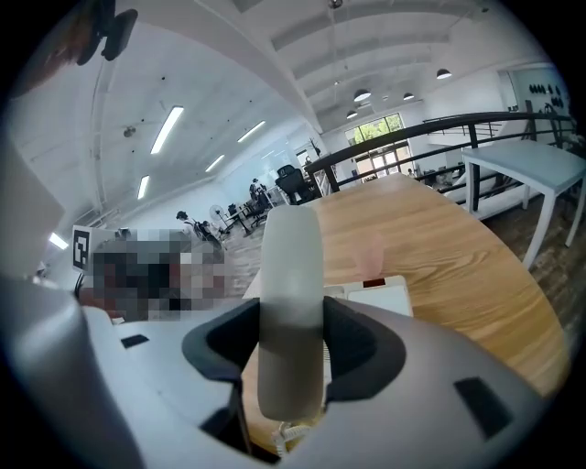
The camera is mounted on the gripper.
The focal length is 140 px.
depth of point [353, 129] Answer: 561.5 centimetres
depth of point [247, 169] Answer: 554.7 centimetres
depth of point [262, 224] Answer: 433.3 centimetres
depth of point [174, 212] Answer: 437.8 centimetres
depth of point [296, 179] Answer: 220.6 centimetres
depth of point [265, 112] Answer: 408.9 centimetres
